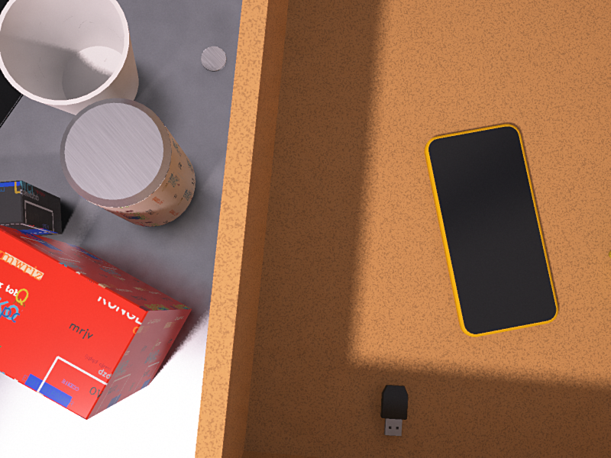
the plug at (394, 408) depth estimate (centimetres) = 55.1
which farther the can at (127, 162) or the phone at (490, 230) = phone
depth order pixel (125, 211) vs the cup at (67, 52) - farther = cup at (67, 52)
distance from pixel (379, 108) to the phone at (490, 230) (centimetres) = 12.3
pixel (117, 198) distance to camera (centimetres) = 45.1
